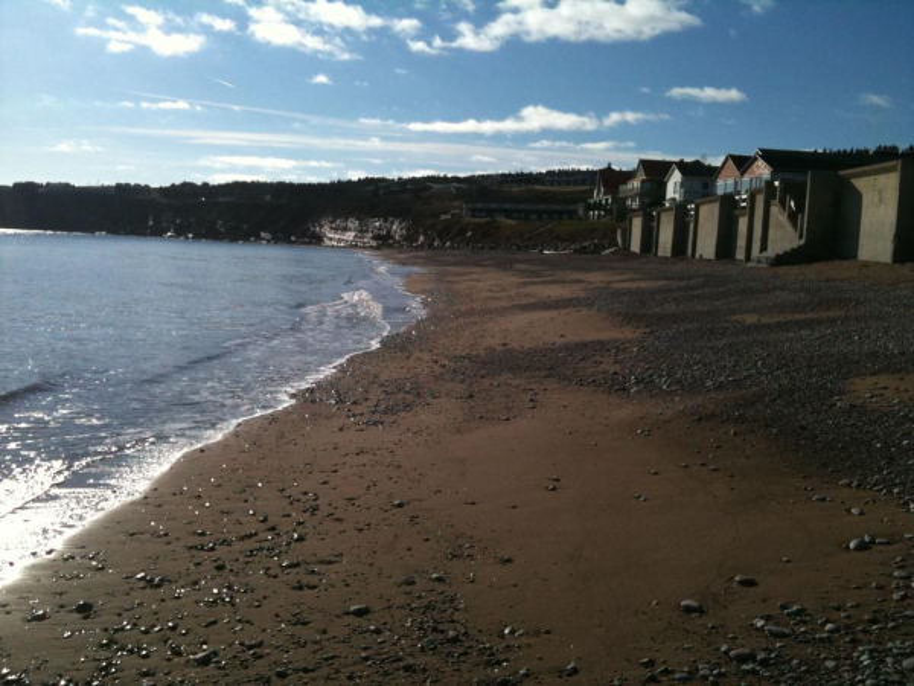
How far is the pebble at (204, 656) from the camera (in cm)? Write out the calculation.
Endpoints: (191, 662), (217, 654)
True size: about 17.8 cm
Size in pixels = sqrt((217 - 191)^2 + (662 - 654)^2) = 27 px
Focal length: about 780 px
Distance = focal length * true size / size in pixels = 780 * 17.8 / 27 = 514.2 cm
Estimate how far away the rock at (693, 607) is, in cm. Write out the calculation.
Endpoints: (679, 606), (705, 609)
True size: about 17.8 cm
Size in pixels = sqrt((705 - 679)^2 + (609 - 606)^2) = 26 px
Distance = focal length * true size / size in pixels = 780 * 17.8 / 26 = 534.0 cm
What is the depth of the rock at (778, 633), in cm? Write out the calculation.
Endpoints: (764, 629), (791, 635)
True size: about 16.8 cm
Size in pixels = sqrt((791 - 764)^2 + (635 - 629)^2) = 28 px
Distance = focal length * true size / size in pixels = 780 * 16.8 / 28 = 468.0 cm
